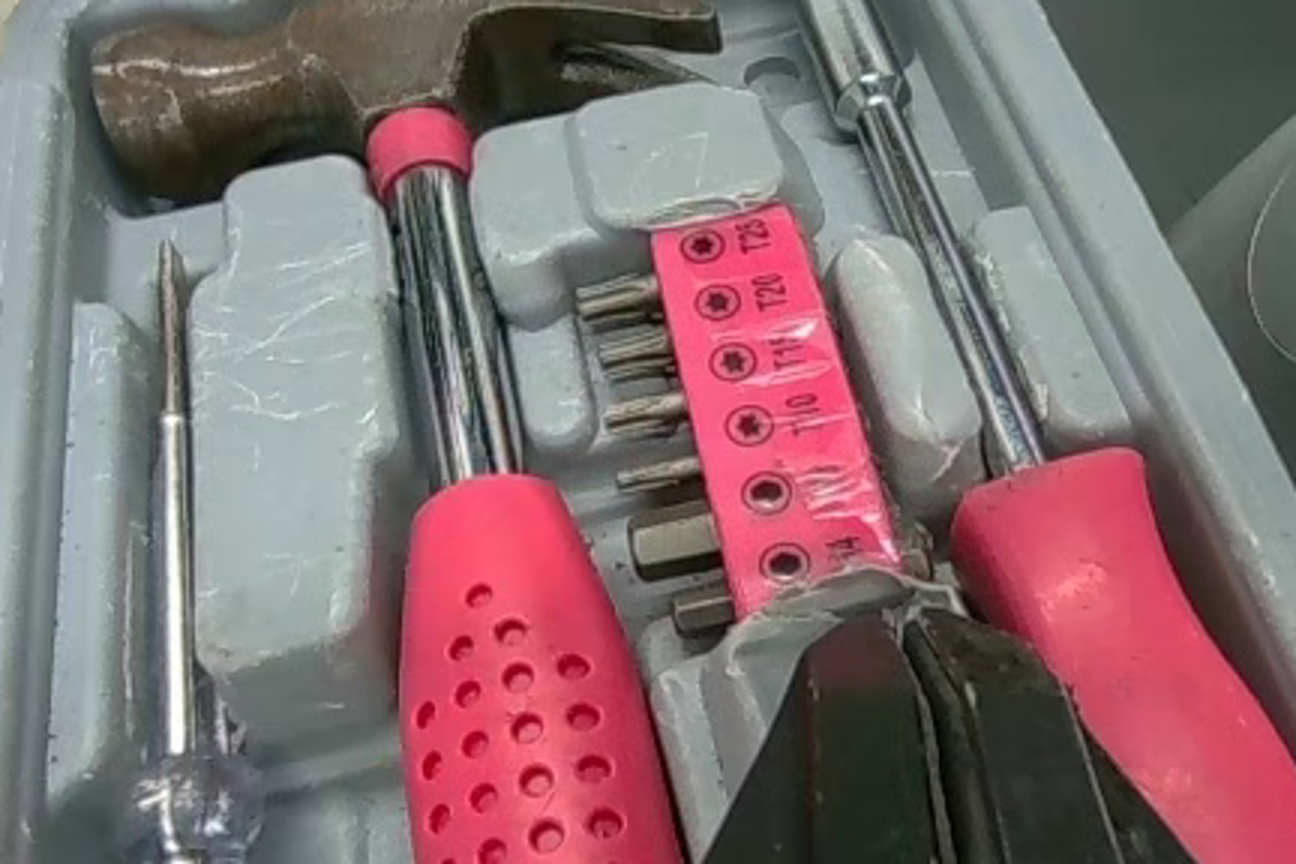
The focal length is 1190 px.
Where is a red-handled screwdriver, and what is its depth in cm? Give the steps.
Location: (538, 796)
Endpoints: (399, 693), (634, 663)
Size in pixels = sqrt((634 - 399)**2 + (693 - 663)**2) = 237 px
True size ~ 1.9 cm
Depth = focal length * true size / size in pixels = 1190 * 1.9 / 237 = 9.5 cm
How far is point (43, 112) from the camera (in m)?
0.123
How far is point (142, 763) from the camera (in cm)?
9.5
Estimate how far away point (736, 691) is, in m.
0.091
